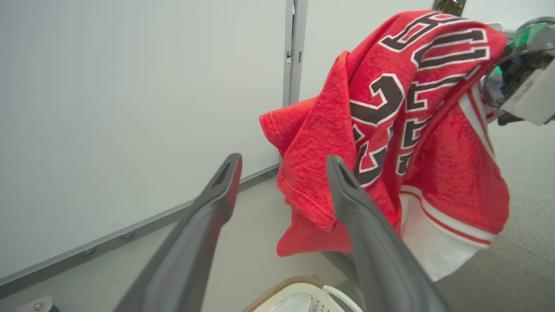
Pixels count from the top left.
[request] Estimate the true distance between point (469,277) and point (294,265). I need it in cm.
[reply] 37.7 cm.
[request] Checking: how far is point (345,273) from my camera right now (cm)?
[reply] 56.1 cm.
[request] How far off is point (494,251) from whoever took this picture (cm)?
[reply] 31.0 cm.
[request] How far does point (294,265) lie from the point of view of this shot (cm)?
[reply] 57.9 cm.
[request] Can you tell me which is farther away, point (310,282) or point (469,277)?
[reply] Point (310,282).
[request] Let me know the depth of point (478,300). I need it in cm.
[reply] 32.0 cm.
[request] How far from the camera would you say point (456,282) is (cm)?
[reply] 34.0 cm.
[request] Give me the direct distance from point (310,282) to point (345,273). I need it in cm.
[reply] 18.1 cm.
